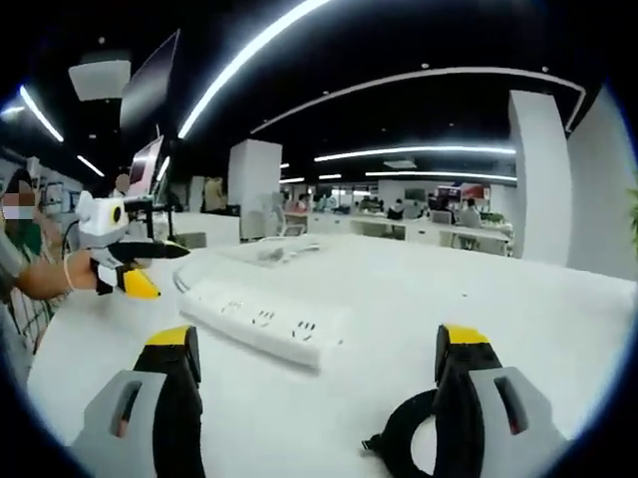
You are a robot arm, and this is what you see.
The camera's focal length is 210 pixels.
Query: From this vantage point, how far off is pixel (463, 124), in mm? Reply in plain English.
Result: Seen from the camera, pixel (463, 124) lies at a depth of 2785 millimetres.
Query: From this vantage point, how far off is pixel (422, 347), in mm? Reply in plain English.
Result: Seen from the camera, pixel (422, 347) lies at a depth of 182 millimetres.
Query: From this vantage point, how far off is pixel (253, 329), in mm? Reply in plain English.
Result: Seen from the camera, pixel (253, 329) lies at a depth of 188 millimetres.
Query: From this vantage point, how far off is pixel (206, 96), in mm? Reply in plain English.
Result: Seen from the camera, pixel (206, 96) lies at a depth of 2352 millimetres.
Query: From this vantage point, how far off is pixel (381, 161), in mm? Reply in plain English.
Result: Seen from the camera, pixel (381, 161) lies at a depth of 4827 millimetres.
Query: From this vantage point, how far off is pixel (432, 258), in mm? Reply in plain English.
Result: Seen from the camera, pixel (432, 258) lies at a depth of 609 millimetres.
